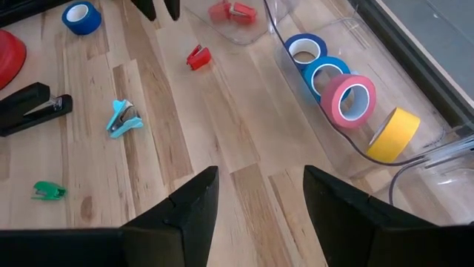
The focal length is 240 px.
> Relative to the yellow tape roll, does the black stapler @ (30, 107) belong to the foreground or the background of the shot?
the background
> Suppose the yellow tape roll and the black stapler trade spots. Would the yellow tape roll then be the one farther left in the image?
yes
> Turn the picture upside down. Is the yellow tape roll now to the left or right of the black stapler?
left
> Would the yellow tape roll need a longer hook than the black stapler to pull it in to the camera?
no
